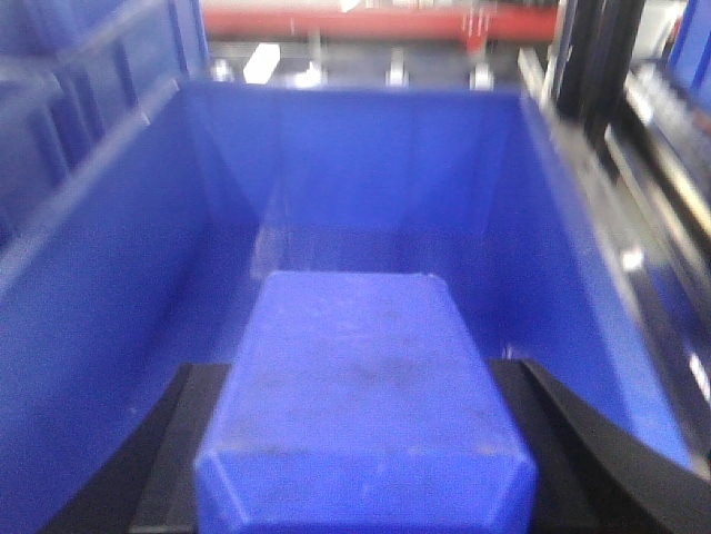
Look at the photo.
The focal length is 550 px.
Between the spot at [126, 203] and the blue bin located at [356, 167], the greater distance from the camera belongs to the blue bin located at [356, 167].
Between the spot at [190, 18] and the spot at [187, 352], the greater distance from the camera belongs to the spot at [190, 18].
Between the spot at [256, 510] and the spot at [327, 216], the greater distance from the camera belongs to the spot at [327, 216].
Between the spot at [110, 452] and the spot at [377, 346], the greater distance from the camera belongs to the spot at [110, 452].
